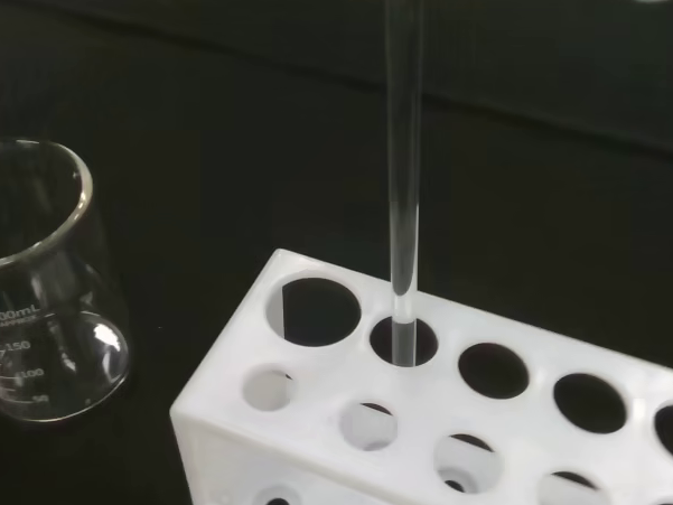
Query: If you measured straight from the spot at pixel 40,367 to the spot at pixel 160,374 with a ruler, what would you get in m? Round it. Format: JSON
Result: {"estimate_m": 0.05}
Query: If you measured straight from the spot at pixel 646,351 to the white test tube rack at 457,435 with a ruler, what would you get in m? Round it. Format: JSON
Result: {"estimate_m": 0.17}
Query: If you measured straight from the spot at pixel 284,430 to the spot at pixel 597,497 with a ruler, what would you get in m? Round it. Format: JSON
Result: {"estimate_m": 0.09}
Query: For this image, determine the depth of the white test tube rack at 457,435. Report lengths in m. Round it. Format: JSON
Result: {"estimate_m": 0.19}
